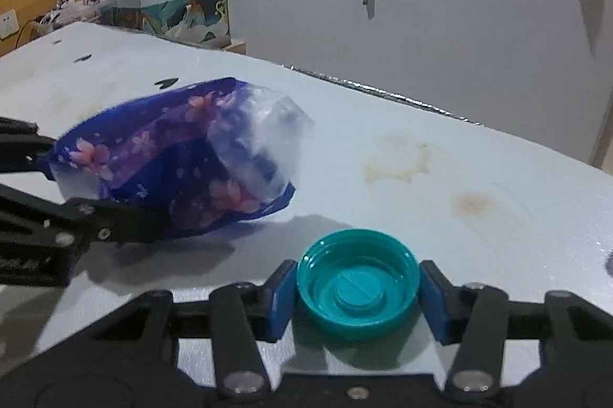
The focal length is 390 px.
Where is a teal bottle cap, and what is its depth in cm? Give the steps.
Pixel: (359, 289)
Edge pixels: (358, 228), (358, 341)
Size in pixels = 341 - 228 = 113 px
True size ≈ 4.1 cm
Depth = focal length × true size / size in pixels = 390 × 4.1 / 113 = 14.2 cm
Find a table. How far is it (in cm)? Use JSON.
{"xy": [511, 208], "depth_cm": 21.4}
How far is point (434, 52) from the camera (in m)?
0.842
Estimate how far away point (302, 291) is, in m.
0.127
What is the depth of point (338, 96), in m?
0.327
